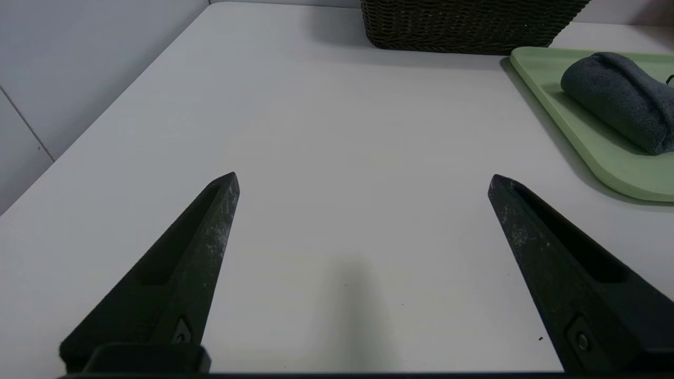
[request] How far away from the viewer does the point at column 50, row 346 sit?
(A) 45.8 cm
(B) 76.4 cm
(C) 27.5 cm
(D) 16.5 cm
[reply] (D) 16.5 cm
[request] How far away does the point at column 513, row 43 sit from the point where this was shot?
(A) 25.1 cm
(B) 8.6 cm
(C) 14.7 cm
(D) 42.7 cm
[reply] (D) 42.7 cm
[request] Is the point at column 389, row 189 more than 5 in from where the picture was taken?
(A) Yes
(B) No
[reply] (A) Yes
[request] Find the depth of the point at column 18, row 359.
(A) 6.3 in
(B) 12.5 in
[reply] (A) 6.3 in
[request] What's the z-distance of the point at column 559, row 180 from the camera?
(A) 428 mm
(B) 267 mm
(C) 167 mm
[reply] (B) 267 mm
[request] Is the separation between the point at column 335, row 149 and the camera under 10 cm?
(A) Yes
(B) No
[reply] (B) No
